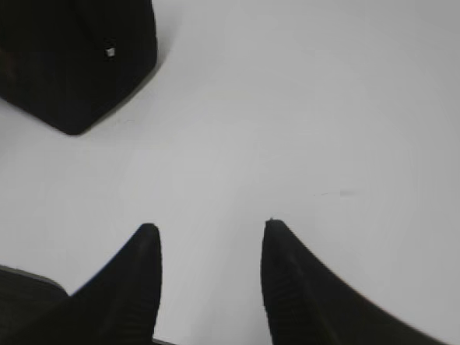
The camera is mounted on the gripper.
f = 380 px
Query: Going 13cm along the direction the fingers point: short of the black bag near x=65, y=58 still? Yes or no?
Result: Yes
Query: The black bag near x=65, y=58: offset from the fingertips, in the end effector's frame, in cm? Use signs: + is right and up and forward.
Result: (-12.1, 2.6, 24.0)
